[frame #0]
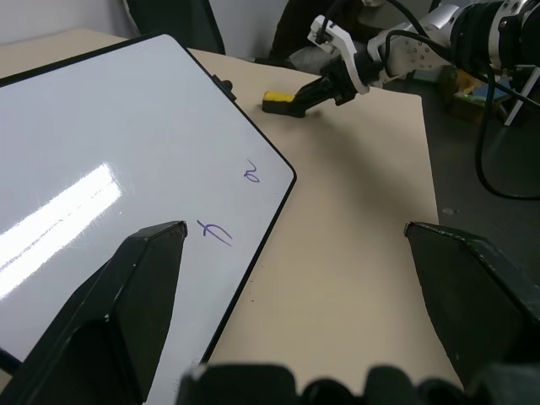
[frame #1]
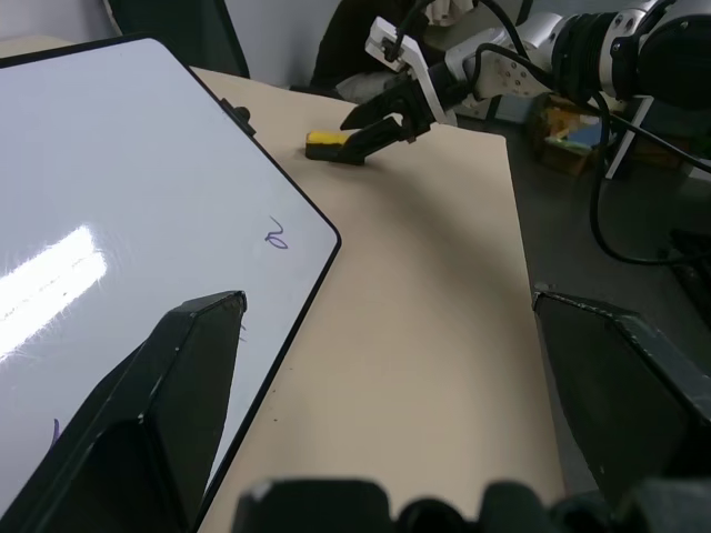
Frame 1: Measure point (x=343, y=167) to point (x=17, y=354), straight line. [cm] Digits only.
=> 39.8
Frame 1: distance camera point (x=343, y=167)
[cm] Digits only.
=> 51.4
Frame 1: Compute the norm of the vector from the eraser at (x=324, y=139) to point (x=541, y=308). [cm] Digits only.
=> 44.6
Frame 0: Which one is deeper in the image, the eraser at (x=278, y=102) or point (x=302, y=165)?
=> eraser at (x=278, y=102)
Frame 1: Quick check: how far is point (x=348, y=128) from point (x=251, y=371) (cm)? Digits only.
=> 35.5
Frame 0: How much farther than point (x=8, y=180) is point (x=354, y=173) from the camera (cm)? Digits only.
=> 24.2
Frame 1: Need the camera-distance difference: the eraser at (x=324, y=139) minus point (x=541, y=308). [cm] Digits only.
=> 40.8
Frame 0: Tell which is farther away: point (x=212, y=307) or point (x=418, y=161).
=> point (x=418, y=161)
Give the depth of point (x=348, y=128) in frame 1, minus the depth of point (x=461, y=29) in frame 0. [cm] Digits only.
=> 18.2
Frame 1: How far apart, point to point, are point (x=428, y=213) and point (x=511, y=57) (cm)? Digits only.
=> 16.0
